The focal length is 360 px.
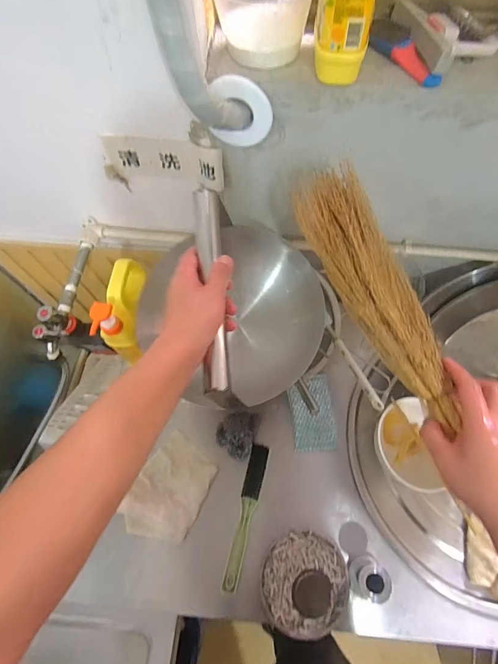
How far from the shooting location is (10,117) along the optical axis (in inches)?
31.03

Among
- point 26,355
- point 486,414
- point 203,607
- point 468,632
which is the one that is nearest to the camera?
point 486,414

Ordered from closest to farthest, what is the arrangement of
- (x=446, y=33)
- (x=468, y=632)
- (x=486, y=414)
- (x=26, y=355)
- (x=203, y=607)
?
(x=486, y=414) < (x=446, y=33) < (x=468, y=632) < (x=203, y=607) < (x=26, y=355)

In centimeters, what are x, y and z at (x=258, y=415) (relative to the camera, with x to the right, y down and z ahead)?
(2.2, 16.7, 74.0)

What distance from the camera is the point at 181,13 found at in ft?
1.251

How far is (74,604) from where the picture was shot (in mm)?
629

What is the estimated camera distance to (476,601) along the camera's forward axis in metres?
0.574

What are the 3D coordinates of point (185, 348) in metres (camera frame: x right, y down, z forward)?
(-0.061, 0.015, 0.363)

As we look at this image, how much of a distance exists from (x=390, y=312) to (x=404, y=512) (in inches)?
16.44

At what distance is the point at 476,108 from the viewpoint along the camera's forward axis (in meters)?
0.455

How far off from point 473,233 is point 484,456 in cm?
49.9

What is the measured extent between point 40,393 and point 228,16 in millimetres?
1176

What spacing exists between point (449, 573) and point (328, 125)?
75.6cm

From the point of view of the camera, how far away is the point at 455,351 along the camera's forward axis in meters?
0.742

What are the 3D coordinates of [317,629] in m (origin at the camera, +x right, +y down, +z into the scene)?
(0.110, 0.463, 0.584)

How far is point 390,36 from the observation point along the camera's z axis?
45.1 cm

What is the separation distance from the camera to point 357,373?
2.113 ft

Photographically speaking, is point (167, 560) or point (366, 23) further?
point (167, 560)

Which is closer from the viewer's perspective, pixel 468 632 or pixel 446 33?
pixel 446 33

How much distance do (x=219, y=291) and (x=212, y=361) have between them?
0.079 metres

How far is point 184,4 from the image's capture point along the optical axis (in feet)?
1.264

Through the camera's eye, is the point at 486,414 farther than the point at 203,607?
No

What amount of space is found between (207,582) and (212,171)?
0.746 meters
